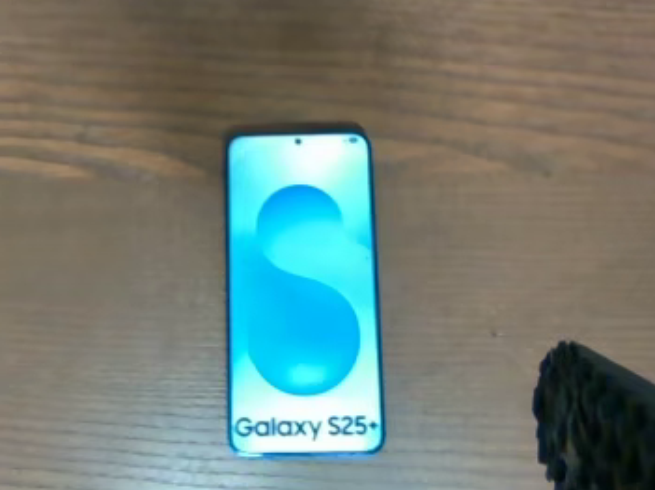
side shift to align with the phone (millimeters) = right 26
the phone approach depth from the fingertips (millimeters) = 165
